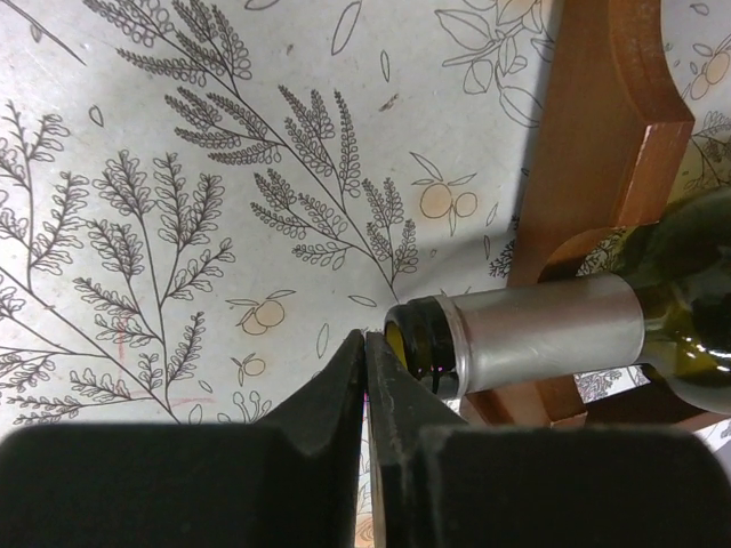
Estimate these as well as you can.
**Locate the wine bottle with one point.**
column 680, row 331

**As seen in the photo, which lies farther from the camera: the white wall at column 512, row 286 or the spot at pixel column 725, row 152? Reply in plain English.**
I can't tell, because I don't see any white wall.

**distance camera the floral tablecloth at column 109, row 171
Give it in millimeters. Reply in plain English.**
The camera is 112 mm from the floral tablecloth at column 109, row 171.

